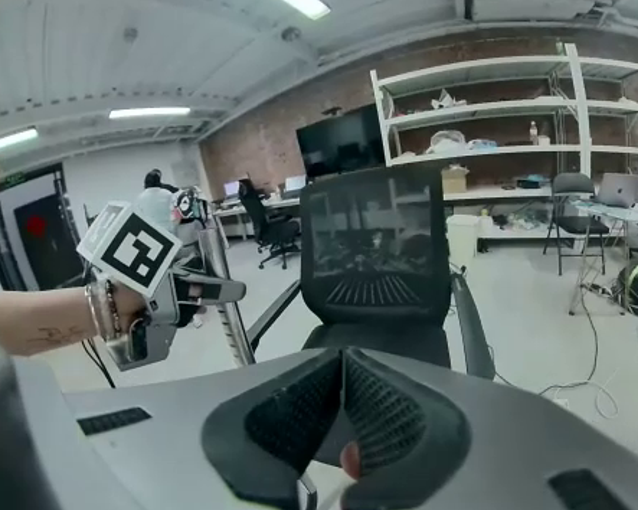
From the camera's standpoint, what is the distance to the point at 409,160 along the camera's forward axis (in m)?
2.143

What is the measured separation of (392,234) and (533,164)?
2.709m

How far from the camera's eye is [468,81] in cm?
177.8

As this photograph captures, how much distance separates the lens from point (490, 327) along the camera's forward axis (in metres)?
1.090

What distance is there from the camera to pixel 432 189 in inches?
22.46

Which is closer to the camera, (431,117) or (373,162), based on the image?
(431,117)

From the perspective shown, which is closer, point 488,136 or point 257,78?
point 488,136

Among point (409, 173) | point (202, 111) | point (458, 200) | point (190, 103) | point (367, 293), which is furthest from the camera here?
point (202, 111)

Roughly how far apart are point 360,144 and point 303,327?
7.370ft

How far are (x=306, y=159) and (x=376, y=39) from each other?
6.563 feet

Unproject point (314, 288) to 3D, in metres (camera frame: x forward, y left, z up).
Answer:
(0.766, 0.016, -0.120)

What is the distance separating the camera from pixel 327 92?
9.403ft

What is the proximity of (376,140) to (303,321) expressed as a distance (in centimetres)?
221.8

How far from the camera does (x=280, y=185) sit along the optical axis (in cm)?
384.9

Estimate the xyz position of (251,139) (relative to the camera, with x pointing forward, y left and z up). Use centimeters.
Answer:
(398.9, 140.1, 229.6)

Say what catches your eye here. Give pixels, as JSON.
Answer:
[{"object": "wand", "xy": [234, 332]}]

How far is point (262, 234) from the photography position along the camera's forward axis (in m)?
2.911

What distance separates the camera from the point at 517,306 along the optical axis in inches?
45.41
